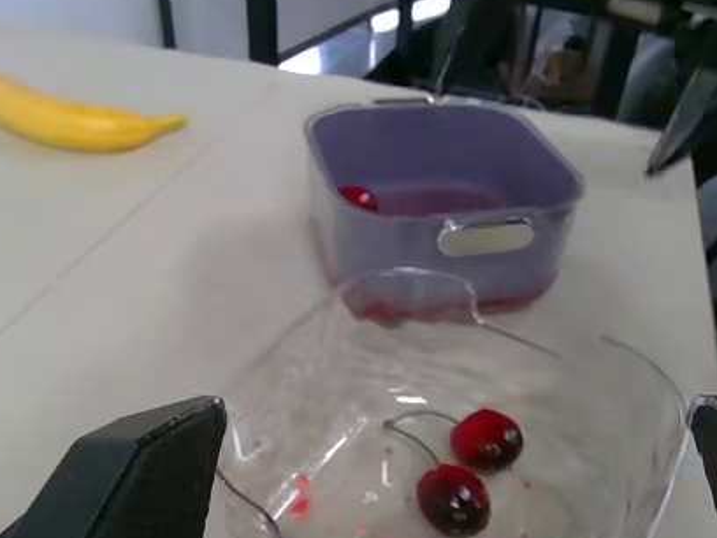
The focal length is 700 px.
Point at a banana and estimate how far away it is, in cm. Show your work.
Location: (69, 118)
Opposite edges: (66, 148), (76, 102)
Span in the image = √((76 − 66)² + (148 − 102)²) = 47 px
Physical span ≈ 3.7 cm
Distance = focal length × physical span ÷ span in the image = 700 × 3.7 ÷ 47 = 55.1 cm
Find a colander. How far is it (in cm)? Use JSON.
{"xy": [535, 192], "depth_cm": 45.0}
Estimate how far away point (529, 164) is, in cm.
45.5
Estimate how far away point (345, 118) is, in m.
0.45
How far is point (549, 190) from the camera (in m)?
0.43
